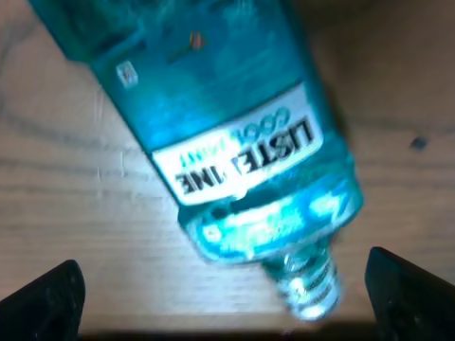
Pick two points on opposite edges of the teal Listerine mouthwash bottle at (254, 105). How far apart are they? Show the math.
Actual size ≈ 6.5 cm
Edges: (157, 171), (314, 65)
Size in the image = √((314 - 157)² + (171 - 65)²) = 189 px
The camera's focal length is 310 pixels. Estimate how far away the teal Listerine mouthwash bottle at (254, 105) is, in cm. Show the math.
Depth = focal length · actual size / size in the image = 310 · 6.5 / 189 = 10.7 cm
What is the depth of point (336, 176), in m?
0.110
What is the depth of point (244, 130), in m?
0.099
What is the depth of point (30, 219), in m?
0.161
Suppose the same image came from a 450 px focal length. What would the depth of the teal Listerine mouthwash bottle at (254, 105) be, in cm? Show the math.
Depth = focal length · actual size / size in the image = 450 · 6.5 / 189 = 15.5 cm
